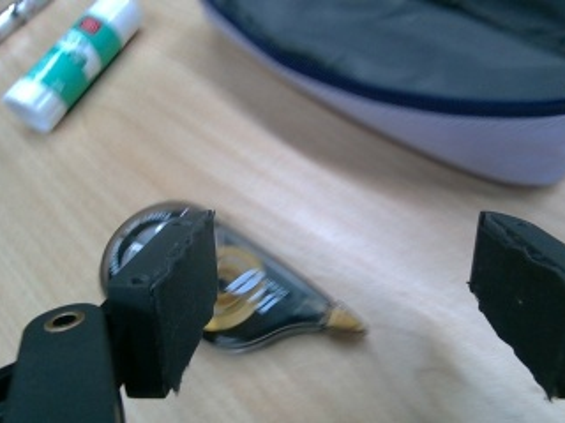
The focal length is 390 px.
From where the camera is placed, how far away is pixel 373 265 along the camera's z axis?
5.72 inches

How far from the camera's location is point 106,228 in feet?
0.593

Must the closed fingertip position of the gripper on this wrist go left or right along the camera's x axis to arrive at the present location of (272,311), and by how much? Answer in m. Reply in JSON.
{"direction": "left", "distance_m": 0.021}

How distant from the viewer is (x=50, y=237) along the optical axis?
18.4cm

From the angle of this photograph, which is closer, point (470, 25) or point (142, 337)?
point (142, 337)

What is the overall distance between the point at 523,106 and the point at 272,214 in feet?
0.333

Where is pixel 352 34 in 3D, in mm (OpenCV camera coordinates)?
(38, -96, 205)

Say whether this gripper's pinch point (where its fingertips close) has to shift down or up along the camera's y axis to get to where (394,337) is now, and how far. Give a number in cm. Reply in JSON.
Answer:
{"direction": "down", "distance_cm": 3.7}

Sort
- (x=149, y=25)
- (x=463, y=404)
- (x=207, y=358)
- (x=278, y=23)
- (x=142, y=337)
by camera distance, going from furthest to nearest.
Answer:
(x=149, y=25)
(x=278, y=23)
(x=207, y=358)
(x=463, y=404)
(x=142, y=337)

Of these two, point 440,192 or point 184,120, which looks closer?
point 440,192

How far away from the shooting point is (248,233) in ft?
0.538

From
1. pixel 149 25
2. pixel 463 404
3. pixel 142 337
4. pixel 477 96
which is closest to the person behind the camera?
pixel 142 337

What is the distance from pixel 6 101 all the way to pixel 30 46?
0.092 metres

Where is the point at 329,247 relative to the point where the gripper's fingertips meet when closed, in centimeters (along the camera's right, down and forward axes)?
(0.1, 0.8, 4.2)

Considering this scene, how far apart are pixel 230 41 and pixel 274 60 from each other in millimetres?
85

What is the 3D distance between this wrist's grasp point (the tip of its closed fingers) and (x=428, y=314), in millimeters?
49

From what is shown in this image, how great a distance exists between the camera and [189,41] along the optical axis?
0.801 feet

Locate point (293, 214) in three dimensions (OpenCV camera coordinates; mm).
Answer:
(5, 1, 164)

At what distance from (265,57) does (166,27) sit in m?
0.120

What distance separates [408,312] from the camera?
134 mm

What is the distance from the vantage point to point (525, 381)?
115 mm

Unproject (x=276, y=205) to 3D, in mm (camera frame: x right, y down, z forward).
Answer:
(-2, -3, 168)

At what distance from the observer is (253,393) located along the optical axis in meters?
0.131

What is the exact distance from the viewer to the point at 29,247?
0.602 feet

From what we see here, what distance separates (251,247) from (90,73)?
0.507 feet

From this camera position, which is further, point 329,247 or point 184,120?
point 184,120

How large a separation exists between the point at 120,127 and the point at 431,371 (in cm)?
19.1
